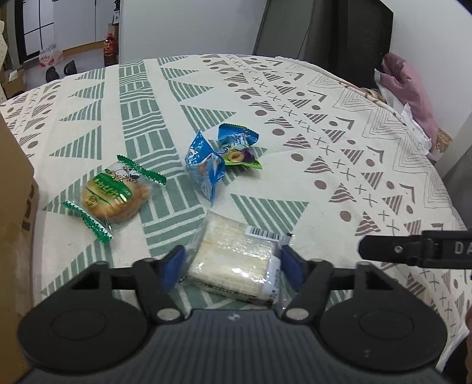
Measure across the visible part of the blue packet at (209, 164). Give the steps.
Physical size ≈ 3.4 cm
Endpoints: (191, 179), (220, 156)
Size in the image = √((220 - 191)² + (179 - 156)²) = 37 px
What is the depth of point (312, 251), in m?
0.18
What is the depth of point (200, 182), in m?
0.19
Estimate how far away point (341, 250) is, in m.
0.18
